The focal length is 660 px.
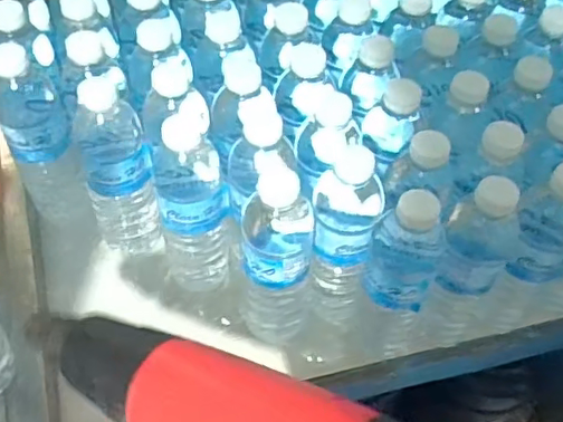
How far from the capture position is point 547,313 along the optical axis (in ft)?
2.12

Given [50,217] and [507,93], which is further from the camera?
[50,217]

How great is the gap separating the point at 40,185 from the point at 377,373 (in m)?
0.39

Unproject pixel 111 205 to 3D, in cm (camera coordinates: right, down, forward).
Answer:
(-16.8, -0.4, 65.7)

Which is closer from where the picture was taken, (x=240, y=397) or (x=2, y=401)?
(x=240, y=397)

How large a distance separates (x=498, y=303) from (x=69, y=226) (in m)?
0.44

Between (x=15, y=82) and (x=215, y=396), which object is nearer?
(x=215, y=396)

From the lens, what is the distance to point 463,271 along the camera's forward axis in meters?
0.53

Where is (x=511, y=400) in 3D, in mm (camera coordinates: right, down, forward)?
(437, 361, 1245)

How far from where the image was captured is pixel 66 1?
24.84 inches

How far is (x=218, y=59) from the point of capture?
24.57 inches

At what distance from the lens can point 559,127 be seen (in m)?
0.56

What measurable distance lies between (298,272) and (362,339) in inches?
4.90

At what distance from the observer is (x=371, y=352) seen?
24.99 inches

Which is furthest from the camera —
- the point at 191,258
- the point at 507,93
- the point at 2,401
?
the point at 191,258

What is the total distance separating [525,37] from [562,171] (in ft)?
0.69

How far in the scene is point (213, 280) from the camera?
0.68 meters

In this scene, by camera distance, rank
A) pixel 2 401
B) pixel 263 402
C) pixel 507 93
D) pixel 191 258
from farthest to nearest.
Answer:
pixel 191 258, pixel 507 93, pixel 2 401, pixel 263 402

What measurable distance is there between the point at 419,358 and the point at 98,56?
0.41 metres

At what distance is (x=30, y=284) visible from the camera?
0.63 metres

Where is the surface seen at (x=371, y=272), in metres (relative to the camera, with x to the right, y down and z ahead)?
(0.073, 0.051, 0.541)

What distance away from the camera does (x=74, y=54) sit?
593 mm

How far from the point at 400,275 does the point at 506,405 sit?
0.85 meters
